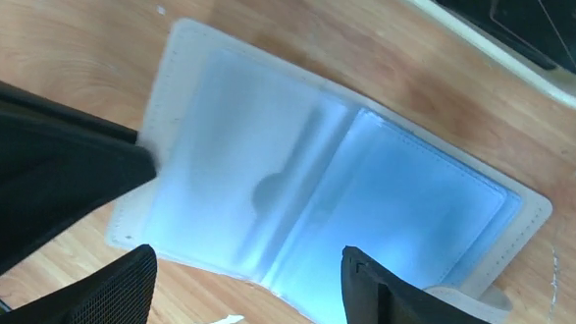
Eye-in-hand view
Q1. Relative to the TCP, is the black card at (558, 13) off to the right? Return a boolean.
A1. True

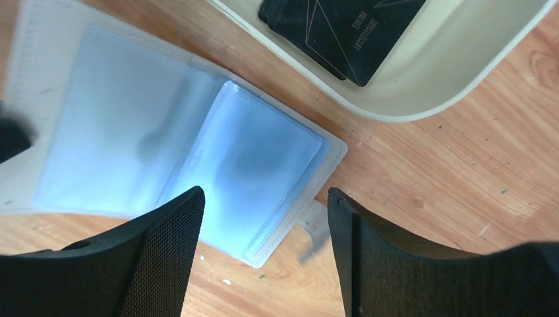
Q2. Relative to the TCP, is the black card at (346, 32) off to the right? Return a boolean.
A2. True

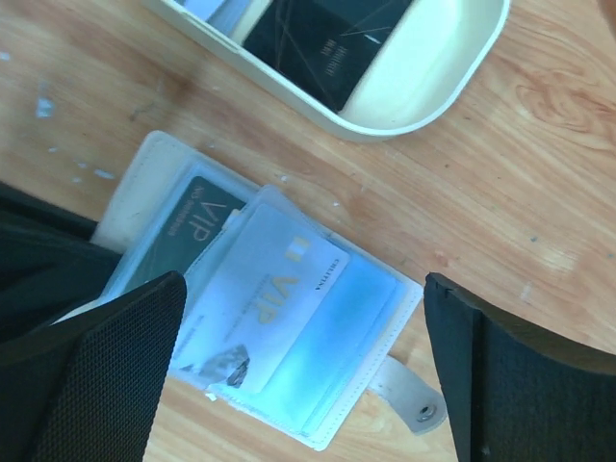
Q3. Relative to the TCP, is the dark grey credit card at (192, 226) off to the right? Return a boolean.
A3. False

